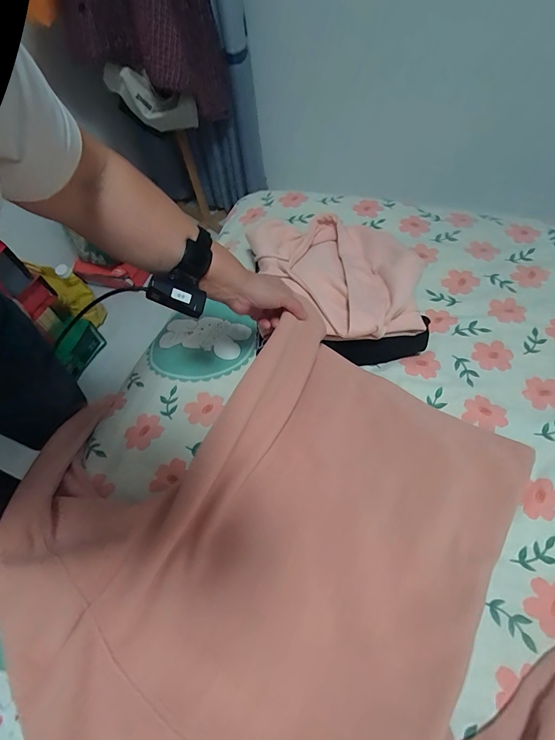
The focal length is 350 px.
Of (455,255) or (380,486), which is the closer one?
(380,486)

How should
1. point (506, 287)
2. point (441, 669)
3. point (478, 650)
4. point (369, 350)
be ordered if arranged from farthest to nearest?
point (506, 287) → point (369, 350) → point (478, 650) → point (441, 669)

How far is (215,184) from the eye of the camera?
1692 millimetres

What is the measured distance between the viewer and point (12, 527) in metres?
0.459

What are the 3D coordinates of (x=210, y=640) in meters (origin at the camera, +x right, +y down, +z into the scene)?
(-0.083, 0.338, 0.443)

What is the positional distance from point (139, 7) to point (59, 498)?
133.8 centimetres

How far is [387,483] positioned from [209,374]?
36.3 cm

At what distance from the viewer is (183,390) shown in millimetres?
655

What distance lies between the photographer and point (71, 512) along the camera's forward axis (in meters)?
0.518

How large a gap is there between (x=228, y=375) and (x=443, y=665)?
50.5 centimetres

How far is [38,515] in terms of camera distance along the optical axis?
50.3 cm

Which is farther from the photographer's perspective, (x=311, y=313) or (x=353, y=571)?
(x=311, y=313)

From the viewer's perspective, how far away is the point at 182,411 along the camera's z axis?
625mm

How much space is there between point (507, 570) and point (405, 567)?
0.153 m

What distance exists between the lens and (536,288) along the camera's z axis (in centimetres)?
72.1

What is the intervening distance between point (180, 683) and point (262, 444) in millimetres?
309

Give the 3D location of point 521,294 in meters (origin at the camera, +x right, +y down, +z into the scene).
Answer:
(0.494, -0.152, 0.719)

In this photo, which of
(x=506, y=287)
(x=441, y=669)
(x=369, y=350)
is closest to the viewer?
(x=441, y=669)

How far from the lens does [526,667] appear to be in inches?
16.77

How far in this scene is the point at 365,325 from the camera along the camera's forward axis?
59.5 centimetres

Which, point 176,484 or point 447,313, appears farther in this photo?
point 447,313

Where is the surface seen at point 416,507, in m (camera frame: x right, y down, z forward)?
(0.194, 0.192, 0.494)

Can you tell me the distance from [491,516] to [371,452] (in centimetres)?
17.4
